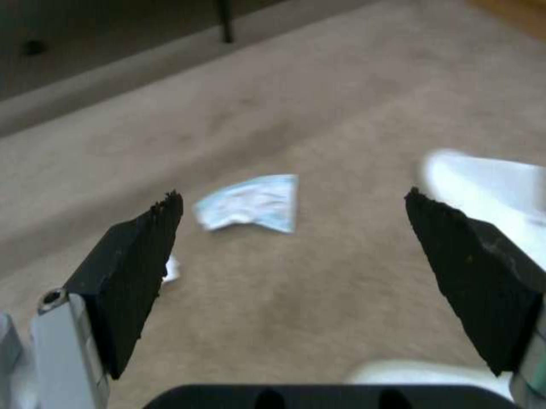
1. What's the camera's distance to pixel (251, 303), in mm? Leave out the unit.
370
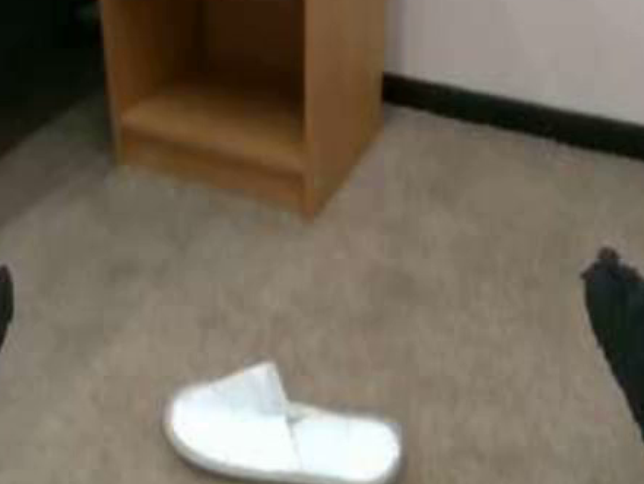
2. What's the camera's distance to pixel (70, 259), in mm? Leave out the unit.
1068
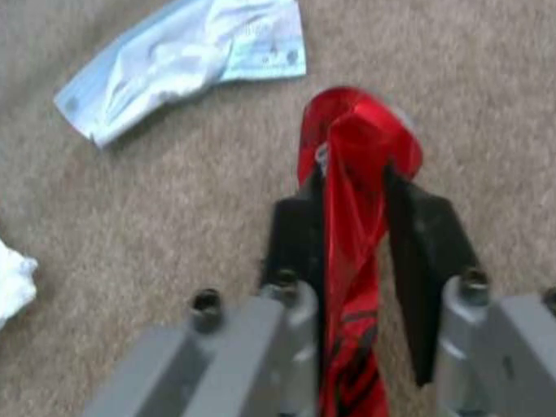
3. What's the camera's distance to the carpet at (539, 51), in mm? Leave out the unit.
210
